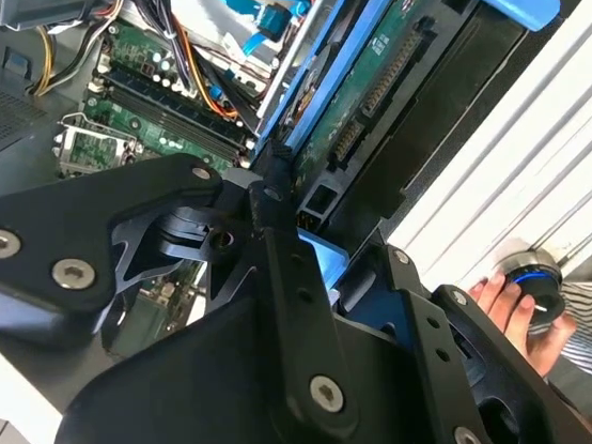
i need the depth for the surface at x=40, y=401 Roughly 6.1 centimetres from the viewpoint.
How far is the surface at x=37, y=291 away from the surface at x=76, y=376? Estimated: 1.4 centimetres.
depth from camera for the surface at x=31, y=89 Estimated at 37.2 centimetres.
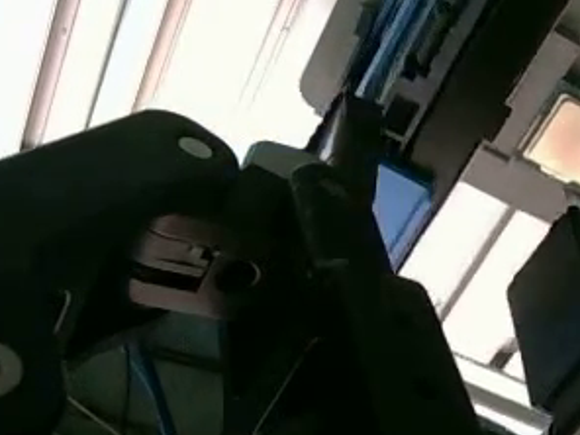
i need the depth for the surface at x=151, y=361 Roughly 132.4 centimetres from the viewpoint.
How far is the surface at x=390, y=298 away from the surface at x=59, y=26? Estimated: 27.3 centimetres.
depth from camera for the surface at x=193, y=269 Estimated at 10.8 centimetres.
